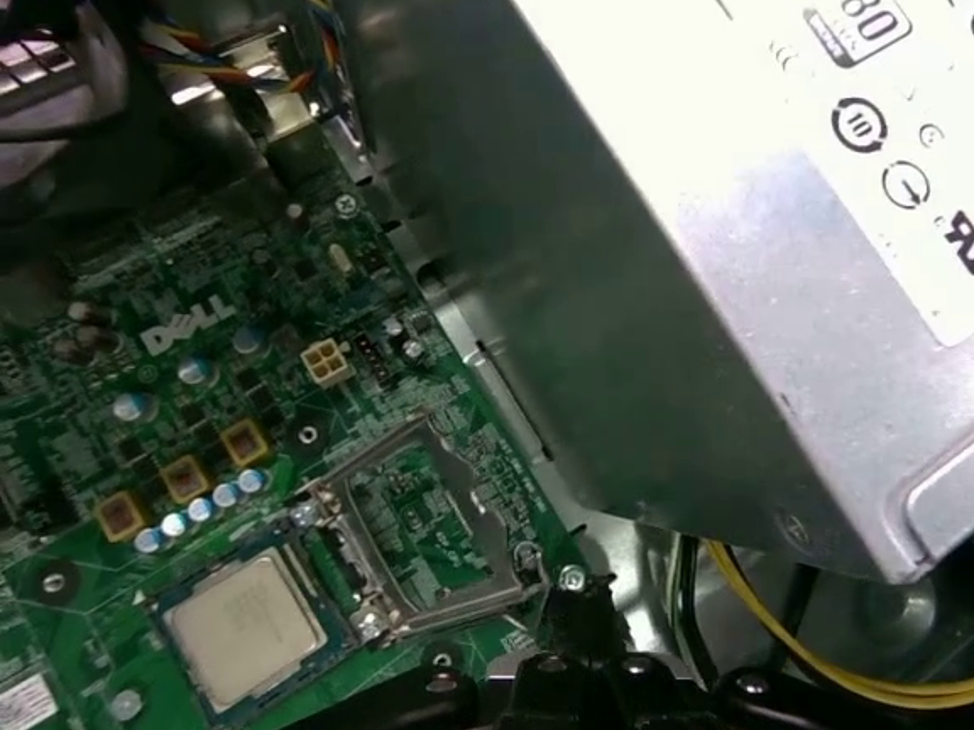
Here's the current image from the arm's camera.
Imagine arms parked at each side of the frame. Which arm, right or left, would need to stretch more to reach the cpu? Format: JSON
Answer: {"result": "right"}
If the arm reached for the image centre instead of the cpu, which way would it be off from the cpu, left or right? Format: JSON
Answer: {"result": "right"}
